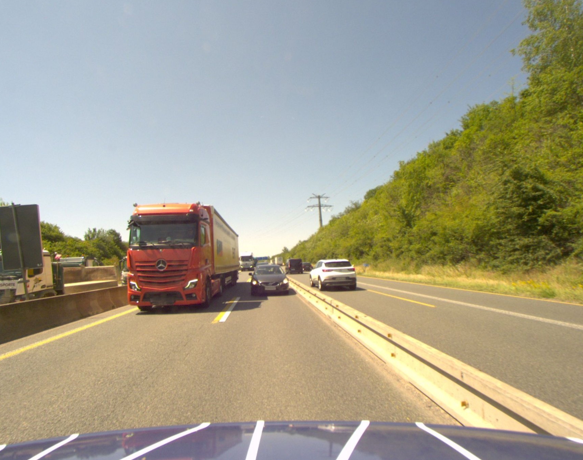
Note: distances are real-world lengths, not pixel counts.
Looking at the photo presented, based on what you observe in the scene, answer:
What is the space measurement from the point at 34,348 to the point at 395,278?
21.9m

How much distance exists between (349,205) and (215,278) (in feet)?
195

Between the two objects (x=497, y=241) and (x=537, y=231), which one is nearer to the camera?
(x=537, y=231)

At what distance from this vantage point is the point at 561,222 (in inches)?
584

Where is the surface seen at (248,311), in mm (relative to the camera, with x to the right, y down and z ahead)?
(-1497, 2798, 10185)

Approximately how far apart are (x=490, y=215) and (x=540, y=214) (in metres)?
3.09

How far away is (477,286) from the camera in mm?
14835

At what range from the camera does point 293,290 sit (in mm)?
17155

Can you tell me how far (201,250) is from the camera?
33.0ft

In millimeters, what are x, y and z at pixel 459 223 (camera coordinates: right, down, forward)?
(9659, -235, 19358)

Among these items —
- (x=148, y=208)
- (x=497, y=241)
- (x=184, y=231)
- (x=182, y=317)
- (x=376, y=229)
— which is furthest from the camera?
(x=376, y=229)

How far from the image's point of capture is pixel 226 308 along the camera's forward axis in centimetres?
1112

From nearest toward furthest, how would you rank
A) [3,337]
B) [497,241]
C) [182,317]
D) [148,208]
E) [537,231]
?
[3,337]
[182,317]
[148,208]
[537,231]
[497,241]

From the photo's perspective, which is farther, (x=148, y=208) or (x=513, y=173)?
(x=513, y=173)

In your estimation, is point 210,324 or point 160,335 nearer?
point 160,335

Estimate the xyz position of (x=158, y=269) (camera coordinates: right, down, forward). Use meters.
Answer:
(-4.35, 1.28, 9.54)

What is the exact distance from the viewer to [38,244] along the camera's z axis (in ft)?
29.1

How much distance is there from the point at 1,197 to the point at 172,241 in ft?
142

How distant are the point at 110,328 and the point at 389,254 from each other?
29843mm

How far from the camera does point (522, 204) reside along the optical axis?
15962 millimetres

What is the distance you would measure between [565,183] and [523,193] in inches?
62.7

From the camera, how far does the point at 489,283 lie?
16377 millimetres

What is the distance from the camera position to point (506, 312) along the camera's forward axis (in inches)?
366
